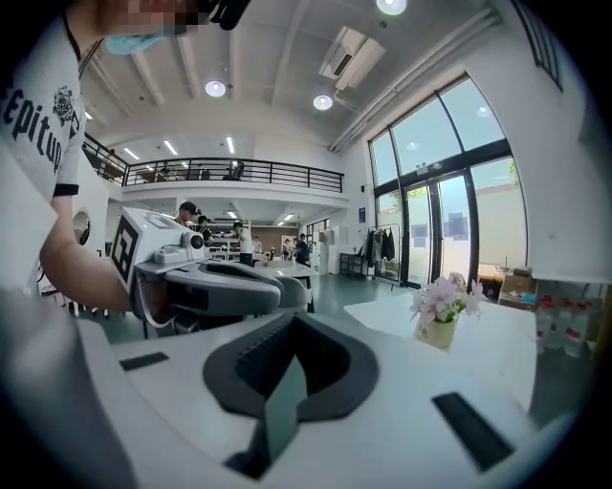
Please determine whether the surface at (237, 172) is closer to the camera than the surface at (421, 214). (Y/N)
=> N
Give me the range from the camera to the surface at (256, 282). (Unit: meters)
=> Roughly 0.12 metres
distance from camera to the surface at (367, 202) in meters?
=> Roughly 3.84 metres
